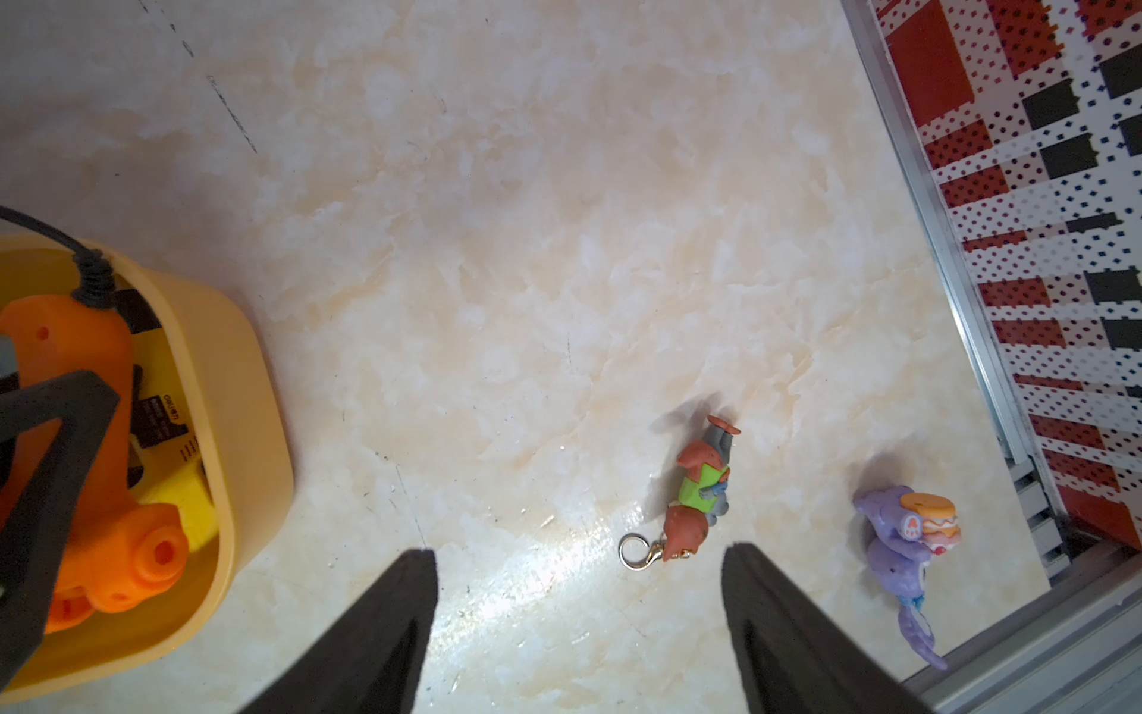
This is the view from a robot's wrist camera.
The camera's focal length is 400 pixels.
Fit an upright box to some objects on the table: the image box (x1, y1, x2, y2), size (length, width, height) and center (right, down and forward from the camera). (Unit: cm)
purple toy figurine: [854, 486, 961, 670], [10.2, 3.8, 4.0], [21.0, 12.9, 25.5] cm
brown figurine keychain: [619, 415, 741, 571], [9.8, 4.3, 2.6], [6.9, 8.0, 24.5] cm

